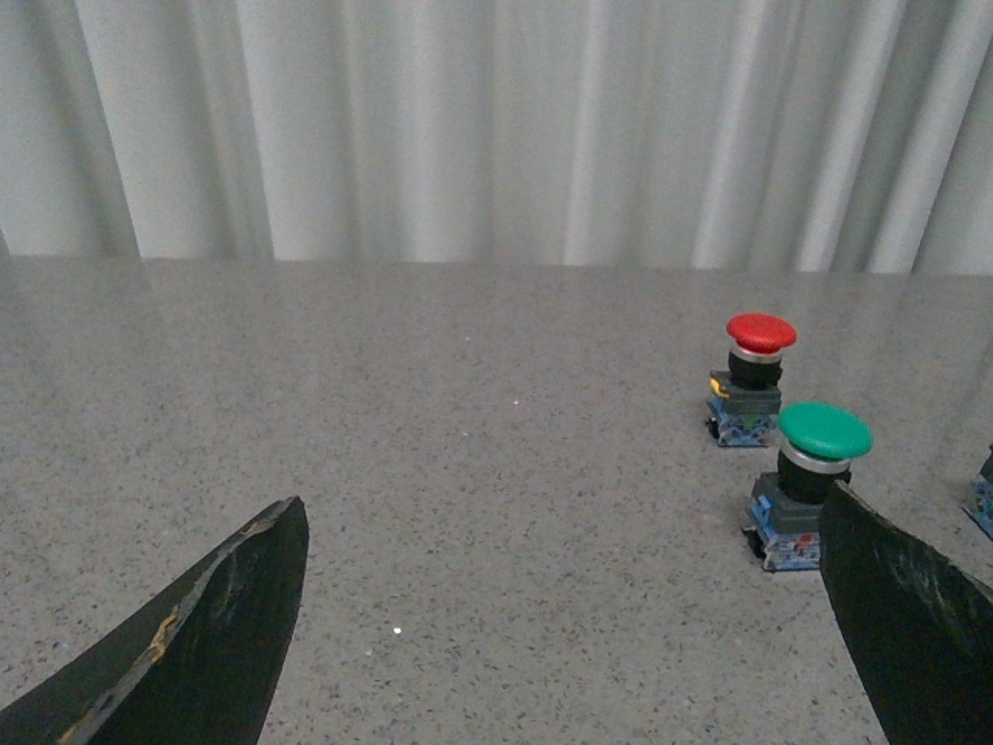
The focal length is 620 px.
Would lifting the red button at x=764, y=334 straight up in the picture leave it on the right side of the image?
Yes

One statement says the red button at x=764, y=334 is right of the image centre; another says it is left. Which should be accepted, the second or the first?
The first

